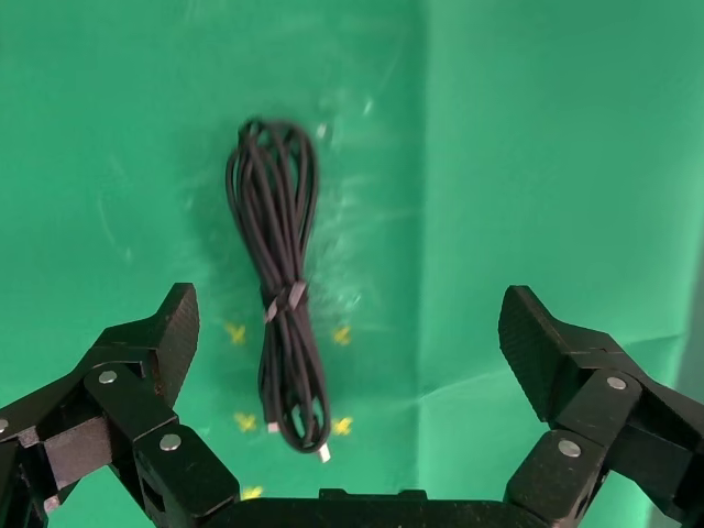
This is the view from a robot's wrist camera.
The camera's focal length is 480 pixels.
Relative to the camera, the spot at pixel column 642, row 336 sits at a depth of 28 cm.
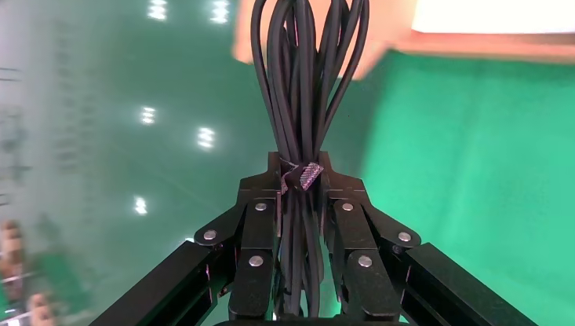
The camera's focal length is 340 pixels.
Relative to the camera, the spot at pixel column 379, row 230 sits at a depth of 11 cm.
